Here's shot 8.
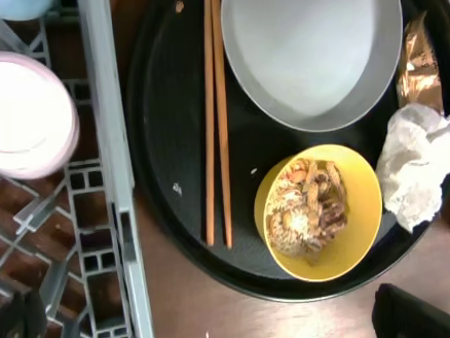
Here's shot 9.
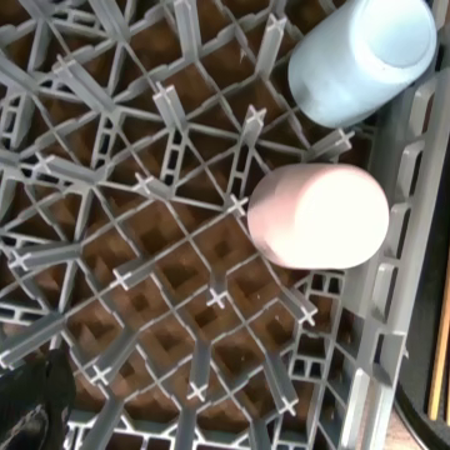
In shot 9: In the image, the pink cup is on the right.
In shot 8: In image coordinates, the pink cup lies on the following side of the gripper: left.
